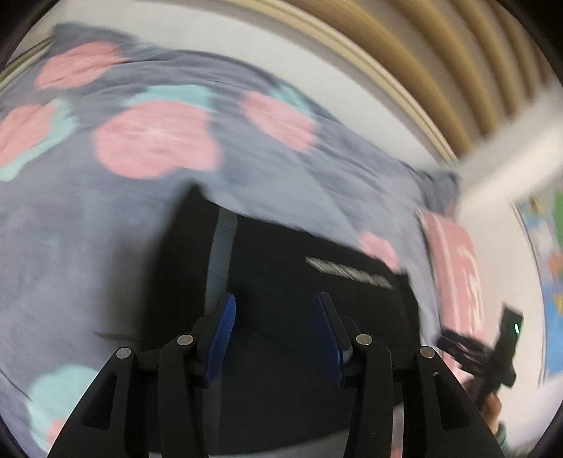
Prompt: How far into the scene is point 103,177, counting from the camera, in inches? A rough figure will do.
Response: 9 inches

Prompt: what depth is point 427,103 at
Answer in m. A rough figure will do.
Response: 0.51 metres

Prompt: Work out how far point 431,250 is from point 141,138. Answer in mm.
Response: 915 millimetres

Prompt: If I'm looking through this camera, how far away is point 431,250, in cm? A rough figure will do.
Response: 67 centimetres

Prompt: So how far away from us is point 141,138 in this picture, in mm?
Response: 281 millimetres

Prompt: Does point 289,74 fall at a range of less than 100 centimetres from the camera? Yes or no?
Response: Yes

